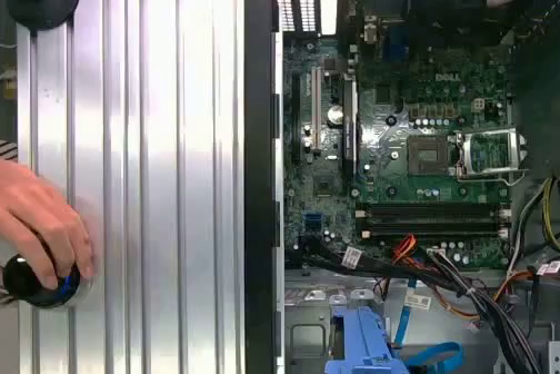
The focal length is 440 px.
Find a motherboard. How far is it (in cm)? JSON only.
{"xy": [400, 143], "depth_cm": 46.7}
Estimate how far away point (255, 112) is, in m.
0.305
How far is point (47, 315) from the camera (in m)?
0.474
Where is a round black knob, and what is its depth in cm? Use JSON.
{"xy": [20, 279], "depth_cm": 42.4}
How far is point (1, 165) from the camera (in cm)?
42.4
